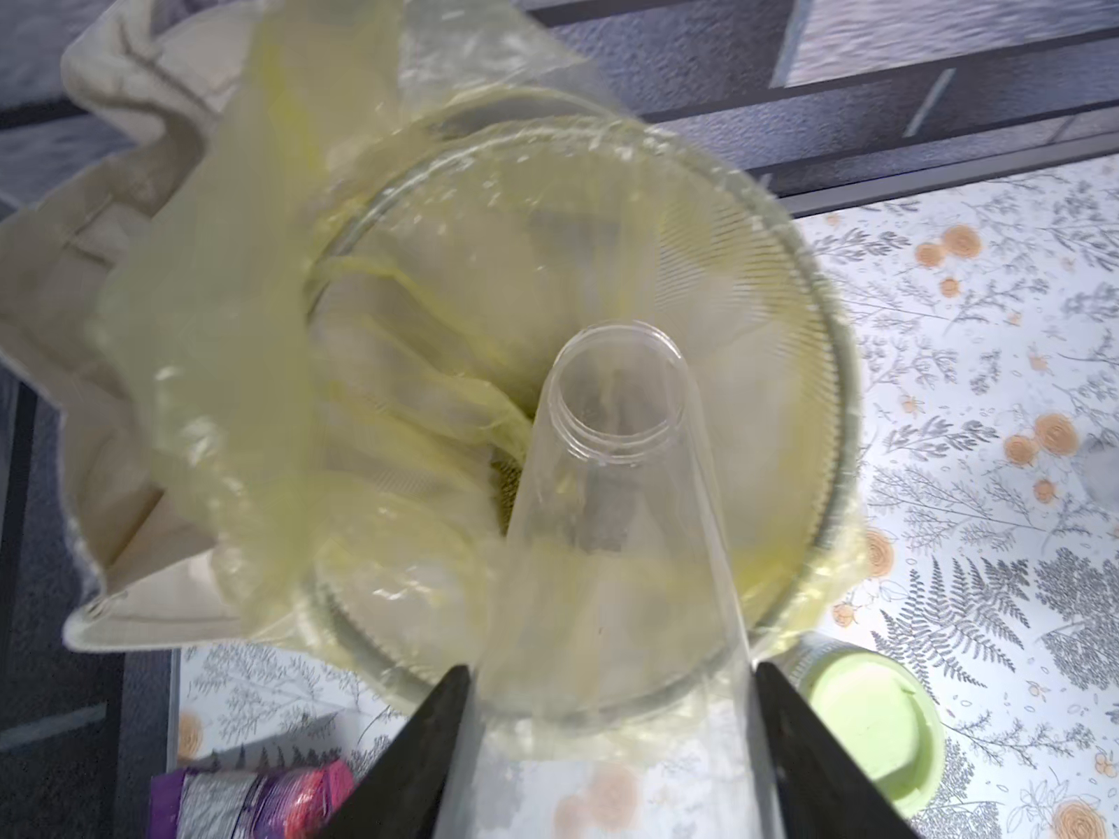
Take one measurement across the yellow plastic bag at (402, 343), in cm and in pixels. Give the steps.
Physical size ≈ 22.3 cm
Endpoints: (127, 390), (817, 274)
Size in the image = √((817 − 127)² + (390 − 274)²) = 700 px
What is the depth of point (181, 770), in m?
0.384
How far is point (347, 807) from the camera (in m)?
0.062
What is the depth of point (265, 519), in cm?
13.7
